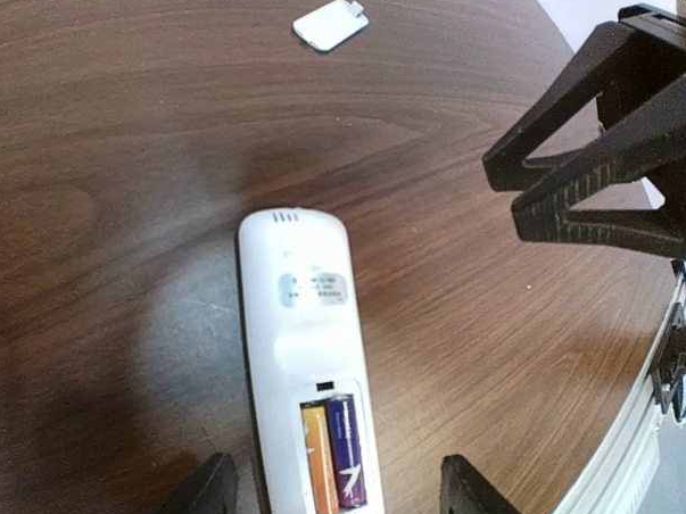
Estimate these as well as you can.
Straight-line from the fingertips, is the orange-red battery at pixel x=313, y=415 further than 8 centimetres away?
No
camera frame: the location of the purple battery at pixel x=340, y=406 relative to the orange-red battery at pixel x=313, y=415, as left/right, up/down, forward/back distances?
Right: 1.0 centimetres, up: 0.2 centimetres and forward: 0.4 centimetres
